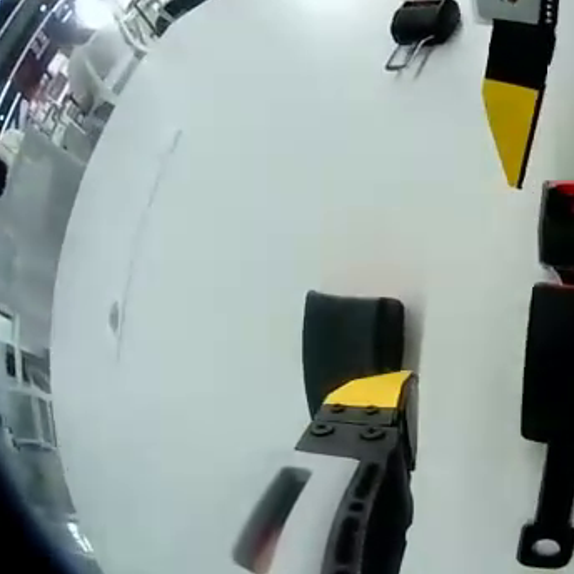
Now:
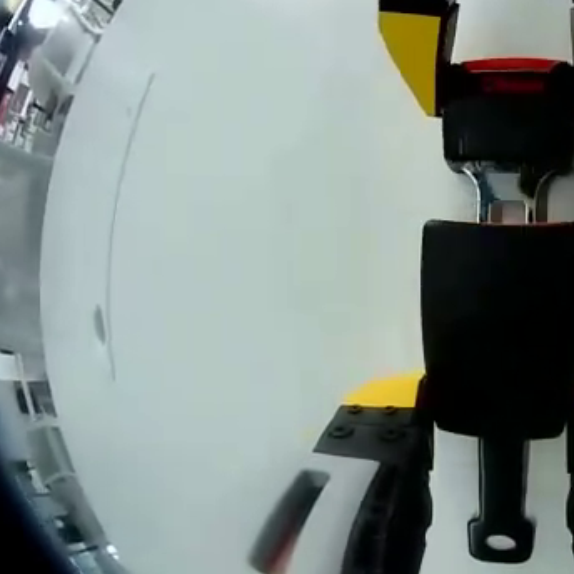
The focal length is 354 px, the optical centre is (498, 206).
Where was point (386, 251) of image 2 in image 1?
[302, 291]
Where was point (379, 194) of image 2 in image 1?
[305, 252]
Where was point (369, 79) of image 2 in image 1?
[314, 168]
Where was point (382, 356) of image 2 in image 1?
[289, 361]
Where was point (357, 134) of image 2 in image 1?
[300, 208]
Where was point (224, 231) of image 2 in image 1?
[211, 258]
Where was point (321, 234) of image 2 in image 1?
[268, 273]
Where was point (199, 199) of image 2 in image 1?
[198, 232]
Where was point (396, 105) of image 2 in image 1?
[326, 191]
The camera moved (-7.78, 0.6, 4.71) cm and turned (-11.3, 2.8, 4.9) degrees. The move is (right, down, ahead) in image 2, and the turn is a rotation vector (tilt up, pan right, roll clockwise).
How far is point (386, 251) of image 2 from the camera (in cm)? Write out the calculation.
Same point in image 1: (302, 291)
Lens distortion: too large to triangulate
Depth by eye ≈ 14.1 cm
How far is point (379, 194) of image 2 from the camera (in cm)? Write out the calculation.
Same point in image 1: (305, 252)
Lens distortion: too large to triangulate
Depth by eye ≈ 14.6 cm
